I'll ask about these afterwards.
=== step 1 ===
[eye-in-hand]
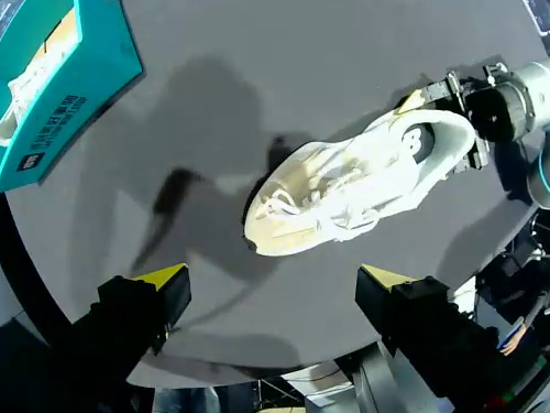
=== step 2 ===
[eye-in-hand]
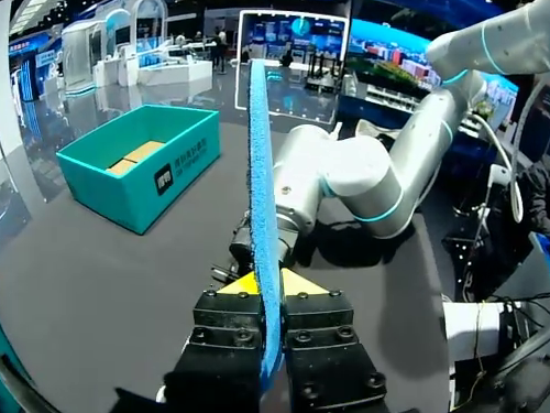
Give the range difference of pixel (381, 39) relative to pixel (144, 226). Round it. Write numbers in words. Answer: forty-one inches
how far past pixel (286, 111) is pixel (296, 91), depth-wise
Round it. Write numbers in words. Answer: twenty-seven inches
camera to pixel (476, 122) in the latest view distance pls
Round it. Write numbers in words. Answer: sixty-one inches
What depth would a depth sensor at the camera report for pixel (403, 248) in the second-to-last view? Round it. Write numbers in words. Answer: thirteen inches
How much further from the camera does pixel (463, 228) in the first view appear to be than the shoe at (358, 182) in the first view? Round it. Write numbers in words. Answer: four inches
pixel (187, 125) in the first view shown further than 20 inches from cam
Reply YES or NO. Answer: NO
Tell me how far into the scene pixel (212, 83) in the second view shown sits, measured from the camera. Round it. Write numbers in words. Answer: one hundred seventy-one inches
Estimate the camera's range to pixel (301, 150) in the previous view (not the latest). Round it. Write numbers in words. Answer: eleven inches
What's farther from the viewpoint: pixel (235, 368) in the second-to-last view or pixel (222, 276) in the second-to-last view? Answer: pixel (235, 368) in the second-to-last view
